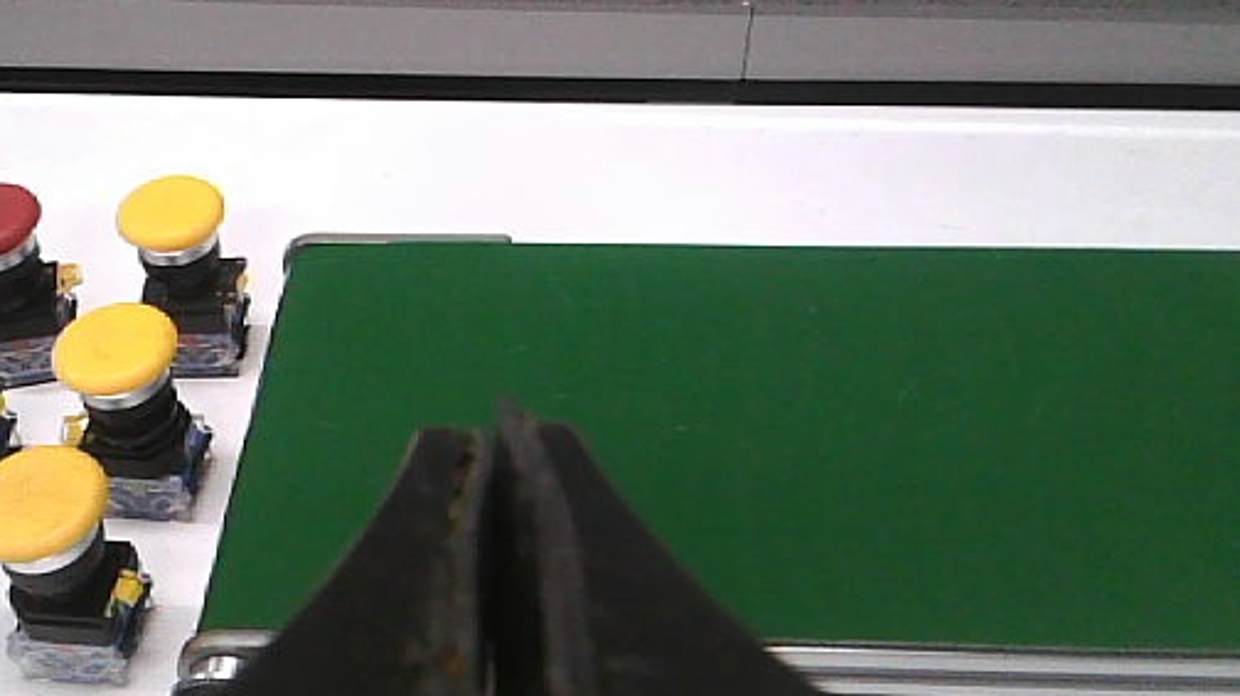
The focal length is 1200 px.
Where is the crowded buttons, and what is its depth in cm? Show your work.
Location: (114, 352)
Edge pixels: (55, 352), (175, 352)
Apparent span = 175 - 55 = 120 px
Physical span ≈ 3.7 cm
Distance = focal length · physical span / apparent span = 1200 · 3.7 / 120 = 37.0 cm
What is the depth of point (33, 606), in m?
0.36
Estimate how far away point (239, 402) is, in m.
0.46
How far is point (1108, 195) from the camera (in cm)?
54.0
